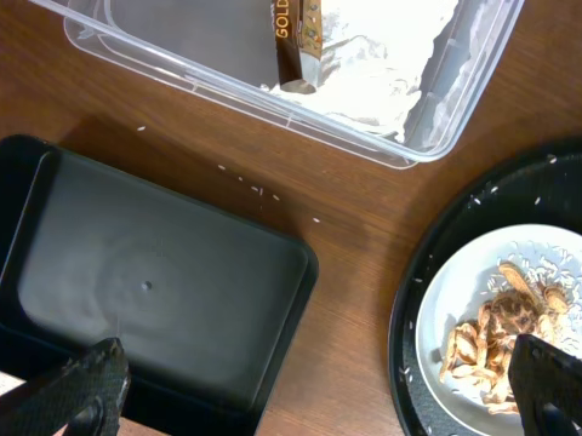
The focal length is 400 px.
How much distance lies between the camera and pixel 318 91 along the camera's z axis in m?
0.315

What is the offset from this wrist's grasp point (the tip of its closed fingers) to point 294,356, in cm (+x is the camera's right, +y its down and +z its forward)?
(-0.4, 9.1, 25.9)

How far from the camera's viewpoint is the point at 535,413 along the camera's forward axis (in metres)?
0.081

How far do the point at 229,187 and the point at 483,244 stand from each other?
22.4 cm

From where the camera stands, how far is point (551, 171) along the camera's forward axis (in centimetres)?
32.1

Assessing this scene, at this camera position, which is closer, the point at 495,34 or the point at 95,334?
the point at 495,34

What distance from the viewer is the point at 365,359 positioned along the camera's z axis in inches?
13.71

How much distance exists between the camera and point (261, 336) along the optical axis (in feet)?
1.158

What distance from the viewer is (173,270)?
0.356m

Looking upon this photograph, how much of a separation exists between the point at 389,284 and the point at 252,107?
195mm

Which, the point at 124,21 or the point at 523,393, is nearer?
the point at 523,393

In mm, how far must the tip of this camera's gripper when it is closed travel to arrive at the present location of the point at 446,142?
176

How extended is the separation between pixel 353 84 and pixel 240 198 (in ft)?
0.444

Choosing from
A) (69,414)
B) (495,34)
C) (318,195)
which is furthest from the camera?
(318,195)

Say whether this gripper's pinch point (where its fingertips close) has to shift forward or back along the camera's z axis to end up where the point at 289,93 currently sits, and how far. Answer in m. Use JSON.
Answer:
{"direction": "forward", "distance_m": 0.222}

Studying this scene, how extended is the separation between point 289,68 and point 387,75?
0.085 m

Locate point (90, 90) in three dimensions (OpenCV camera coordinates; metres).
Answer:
(-0.175, -0.112, 0.357)

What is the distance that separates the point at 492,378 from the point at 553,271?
10.6cm

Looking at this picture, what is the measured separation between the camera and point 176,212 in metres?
0.352

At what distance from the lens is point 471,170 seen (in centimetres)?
33.1

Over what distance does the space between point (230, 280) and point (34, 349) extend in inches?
7.29

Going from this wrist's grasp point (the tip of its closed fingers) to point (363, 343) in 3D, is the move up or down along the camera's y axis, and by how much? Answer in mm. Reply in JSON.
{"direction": "down", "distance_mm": 78}

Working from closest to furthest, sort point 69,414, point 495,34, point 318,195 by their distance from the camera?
point 69,414 < point 495,34 < point 318,195

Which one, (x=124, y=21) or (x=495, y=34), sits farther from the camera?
(x=124, y=21)

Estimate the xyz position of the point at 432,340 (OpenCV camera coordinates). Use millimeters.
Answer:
(123, 107, 334)

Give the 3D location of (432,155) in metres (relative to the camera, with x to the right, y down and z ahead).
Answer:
(0.085, -0.038, 0.231)

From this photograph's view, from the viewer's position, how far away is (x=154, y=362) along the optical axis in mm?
363
